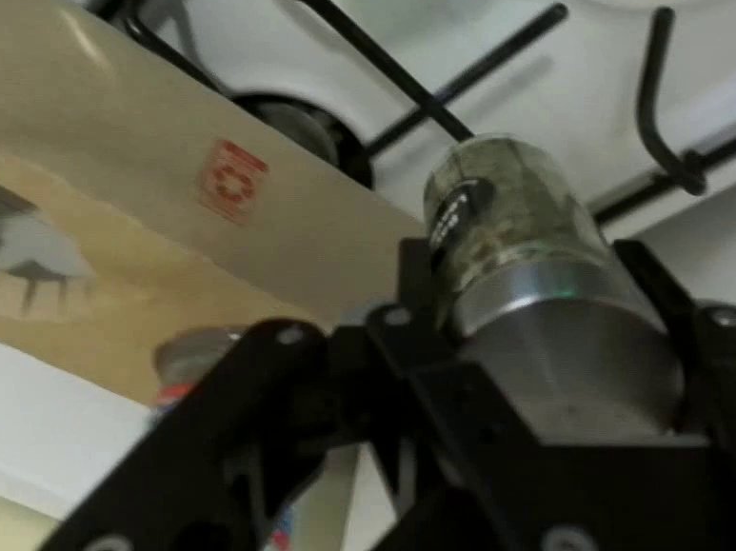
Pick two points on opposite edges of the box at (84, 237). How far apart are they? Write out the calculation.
Real size ≈ 12.8 cm
Opposite edges: (16, 348), (186, 75)
Size in the image = sqrt((186 - 16)^2 + (348 - 75)^2) = 322 px
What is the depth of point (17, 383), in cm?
53.5
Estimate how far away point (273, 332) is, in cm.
11.7
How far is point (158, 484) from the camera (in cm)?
8.5
